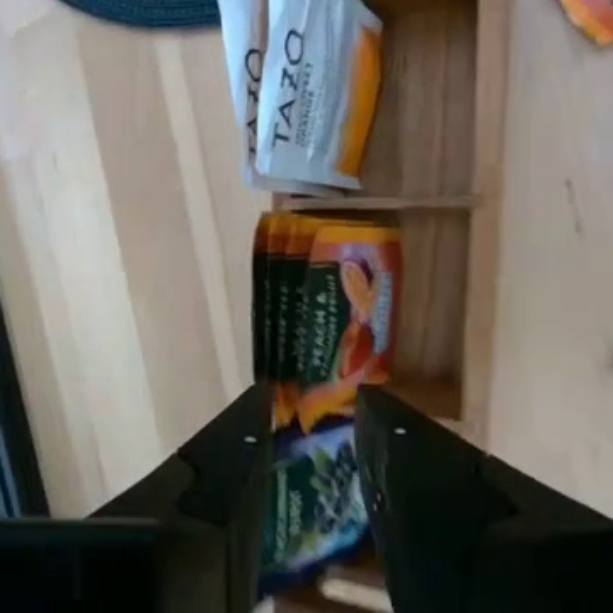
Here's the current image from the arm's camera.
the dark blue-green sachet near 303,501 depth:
21 cm
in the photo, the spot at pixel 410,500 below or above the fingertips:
below
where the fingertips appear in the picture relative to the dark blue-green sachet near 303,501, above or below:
above
